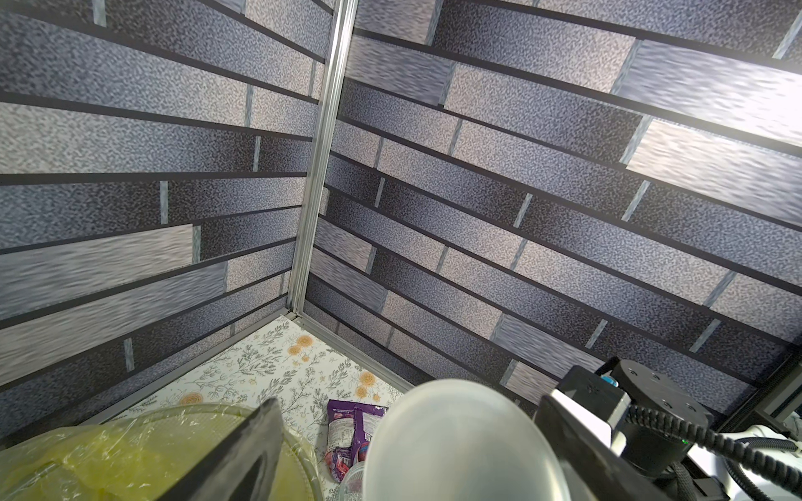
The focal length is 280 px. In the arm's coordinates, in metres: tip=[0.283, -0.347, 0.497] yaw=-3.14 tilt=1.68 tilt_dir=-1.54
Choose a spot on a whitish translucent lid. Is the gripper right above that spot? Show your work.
Whitish translucent lid: at (455, 433)
Spot straight below the gripper: (405, 408)
Gap right in the picture ≈ 0.014 m
Gap up in the picture ≈ -0.012 m
Picture right, in the arm's axes = (cos(yaw), sin(yaw)) = (cos(-3.14), sin(-3.14)) = (-1.000, -0.002)
Picture up, in the arm's axes = (-sin(yaw), cos(yaw)) = (0.002, -1.000)
Move = gap right · picture right + gap up · picture up = 0.014 · (-1.000, -0.002) + (-0.012) · (0.002, -1.000) = (-0.014, 0.012) m
Goal = tip + move = (0.283, -0.347) + (-0.014, 0.012) = (0.269, -0.335) m
Length of the move = √((-0.014)² + 0.012²) = 0.018 m
Lined up (within 0.02 m)? 0.018 < 0.02, so yes
